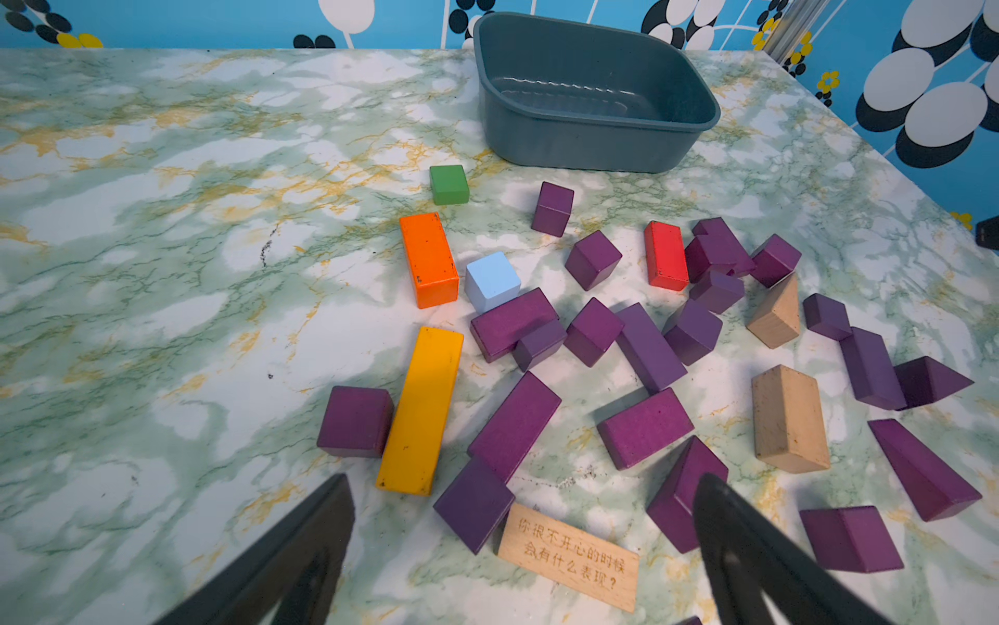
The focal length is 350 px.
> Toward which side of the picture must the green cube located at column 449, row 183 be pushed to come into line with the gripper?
Right.
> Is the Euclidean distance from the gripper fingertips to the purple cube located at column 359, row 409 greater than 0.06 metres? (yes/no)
Yes.
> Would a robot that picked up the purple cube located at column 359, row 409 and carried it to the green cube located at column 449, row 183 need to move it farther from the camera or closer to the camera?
Farther.
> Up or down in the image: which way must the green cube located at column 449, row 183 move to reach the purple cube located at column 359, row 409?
Down.
